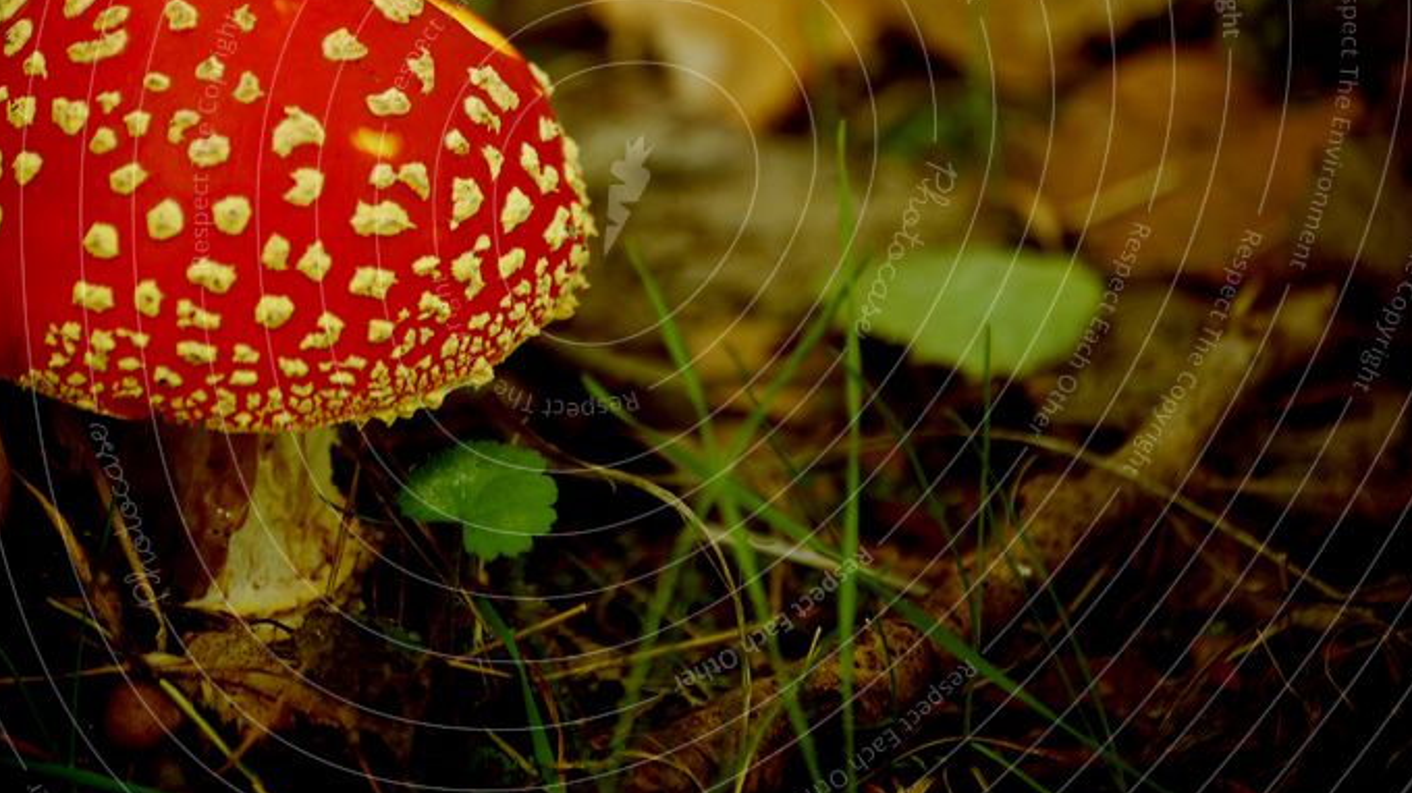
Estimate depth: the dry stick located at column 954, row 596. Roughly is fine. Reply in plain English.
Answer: The range from the camera to the dry stick located at column 954, row 596 is 27 centimetres.
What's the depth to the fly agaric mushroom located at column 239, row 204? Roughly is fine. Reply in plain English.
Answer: The estimated depth of the fly agaric mushroom located at column 239, row 204 from the camera is 23 centimetres.
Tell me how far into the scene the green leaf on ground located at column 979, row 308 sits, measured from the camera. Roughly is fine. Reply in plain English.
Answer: From the viewpoint of this photo, the green leaf on ground located at column 979, row 308 is 30 centimetres away.
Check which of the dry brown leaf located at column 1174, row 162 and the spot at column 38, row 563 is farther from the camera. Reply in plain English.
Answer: Seen from the camera, of the dry brown leaf located at column 1174, row 162 and the spot at column 38, row 563 the further one is the dry brown leaf located at column 1174, row 162.
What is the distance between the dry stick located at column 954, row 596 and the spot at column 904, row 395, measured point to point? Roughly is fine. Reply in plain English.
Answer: From the dry stick located at column 954, row 596 to the spot at column 904, row 395 it is 4 centimetres.
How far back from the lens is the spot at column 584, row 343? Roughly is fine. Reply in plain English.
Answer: Seen from the camera, the spot at column 584, row 343 lies at a depth of 30 centimetres.
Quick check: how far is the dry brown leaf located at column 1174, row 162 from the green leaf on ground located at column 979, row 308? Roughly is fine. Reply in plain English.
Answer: The straight-line distance between the dry brown leaf located at column 1174, row 162 and the green leaf on ground located at column 979, row 308 is 5 centimetres.
